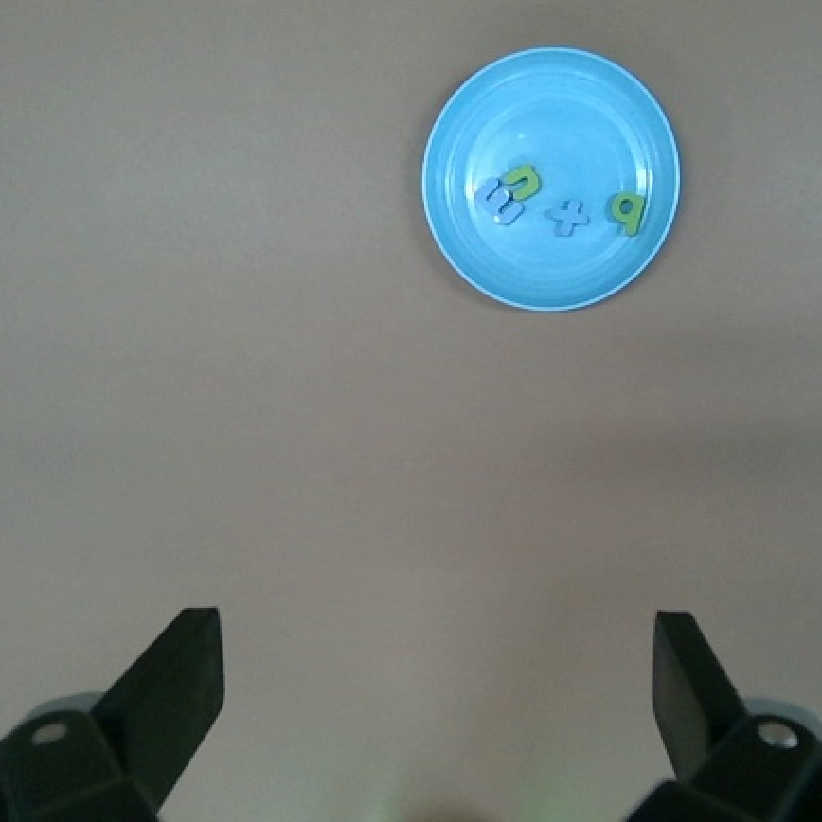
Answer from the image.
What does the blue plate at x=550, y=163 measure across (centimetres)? roughly 19.9 centimetres
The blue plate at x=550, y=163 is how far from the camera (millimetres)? 583 millimetres, roughly.
